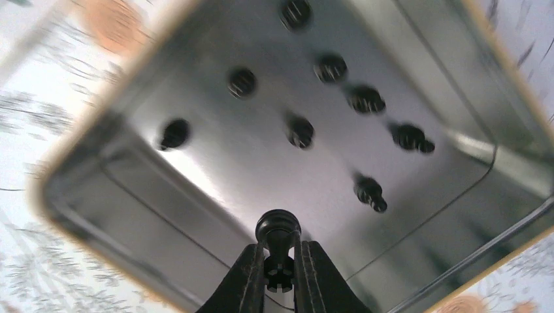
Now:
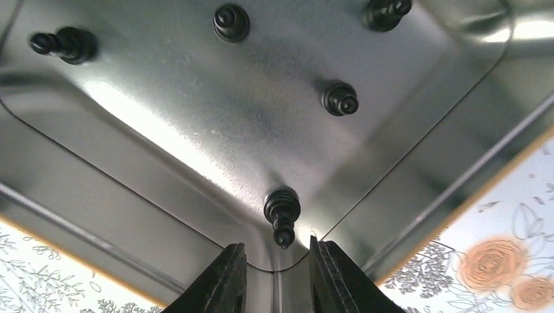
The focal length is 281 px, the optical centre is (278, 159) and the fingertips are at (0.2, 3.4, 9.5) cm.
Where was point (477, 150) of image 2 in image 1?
[476, 240]
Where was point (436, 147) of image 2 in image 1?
[437, 227]
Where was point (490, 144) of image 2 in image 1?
[488, 239]
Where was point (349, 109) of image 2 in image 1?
[380, 210]
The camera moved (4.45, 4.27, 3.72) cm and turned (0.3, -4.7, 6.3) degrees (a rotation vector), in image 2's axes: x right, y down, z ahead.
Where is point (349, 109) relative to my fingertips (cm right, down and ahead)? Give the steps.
Same point in image 1: (380, 210)
Lens distortion: small
With the camera's turn undone = (380, 210) rotated by (-0.3, 4.7, -6.3) degrees = (412, 200)
Disparity in y = 200 - 109 = 91 px
Pixels from centre = 200 - 159 = 41 px
Depth = (focal length * move down - pixels from centre * move ahead) / disparity = (281 * 4.27 - 41 * 3.72) / 91 = (1199.87 - 152.52) / 91 = 1047.35 / 91 = 11.5 cm
Right of the camera = (x - centre x) * depth / focal length = (349 - 278) * 11.5 / 281 = 2.9 cm
Down from the camera = (y - centre y) * depth / focal length = (109 - 159) * 11.5 / 281 = -2.0 cm
Offset = (right, down, depth) - fingertips = (2.9, -2.0, 11.5) - (0.2, 3.4, 9.5) = (2.7, -5.4, 2.0) cm
If I closed now, would that point be between the fingertips? no
